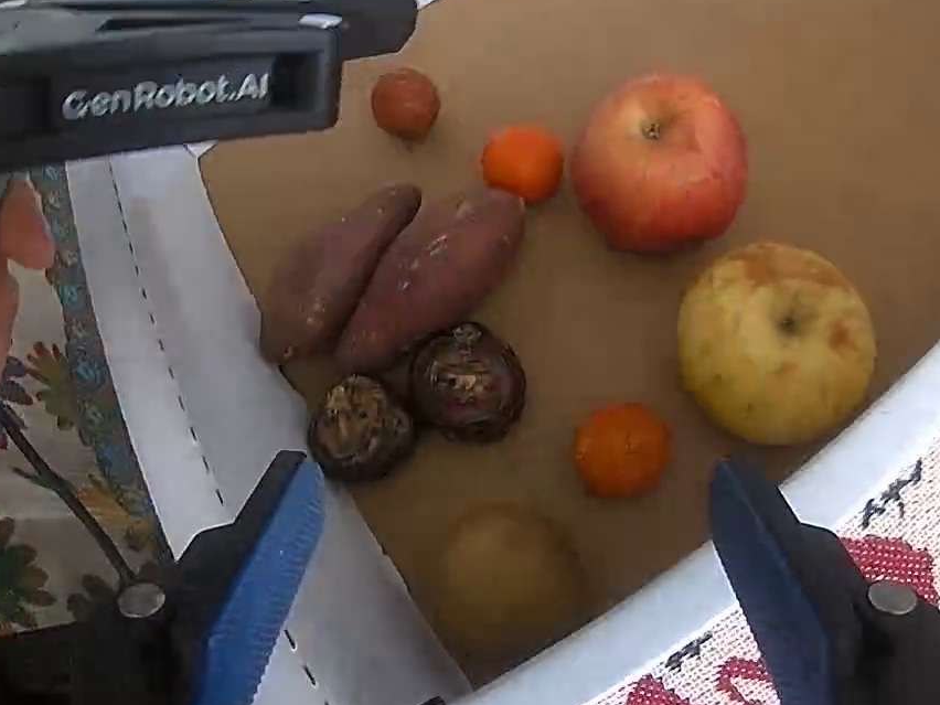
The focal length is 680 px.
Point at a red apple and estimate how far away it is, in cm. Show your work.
Pixel: (657, 171)
Opposite edges: (658, 74), (658, 252)
Size in the image = 252 - 74 = 178 px
Actual size ~ 6.2 cm
Distance = focal length * actual size / size in the image = 680 * 6.2 / 178 = 23.7 cm
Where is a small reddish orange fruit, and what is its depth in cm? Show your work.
Pixel: (405, 102)
Opposite edges: (389, 133), (420, 72)
Size in the image = sqrt((420 - 389)**2 + (133 - 72)**2) = 68 px
Actual size ~ 3.0 cm
Distance = focal length * actual size / size in the image = 680 * 3.0 / 68 = 30.0 cm
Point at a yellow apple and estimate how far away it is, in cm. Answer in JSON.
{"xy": [773, 330], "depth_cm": 18.6}
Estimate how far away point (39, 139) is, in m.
0.073
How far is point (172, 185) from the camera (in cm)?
25.9
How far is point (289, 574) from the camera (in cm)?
9.4
